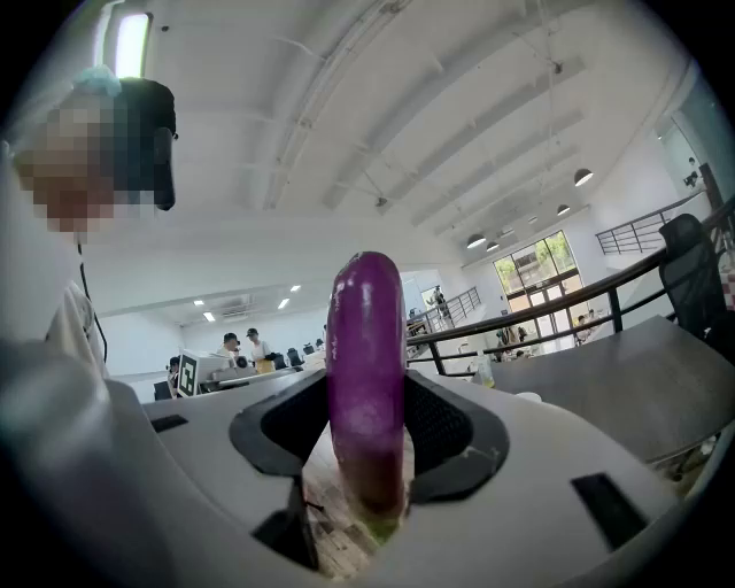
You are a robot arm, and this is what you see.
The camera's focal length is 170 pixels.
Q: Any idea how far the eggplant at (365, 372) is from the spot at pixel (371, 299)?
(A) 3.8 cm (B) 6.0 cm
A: (A) 3.8 cm
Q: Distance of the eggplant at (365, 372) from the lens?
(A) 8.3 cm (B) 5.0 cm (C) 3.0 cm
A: (A) 8.3 cm
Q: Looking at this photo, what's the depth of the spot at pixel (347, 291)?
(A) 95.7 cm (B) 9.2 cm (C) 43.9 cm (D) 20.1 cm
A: (B) 9.2 cm
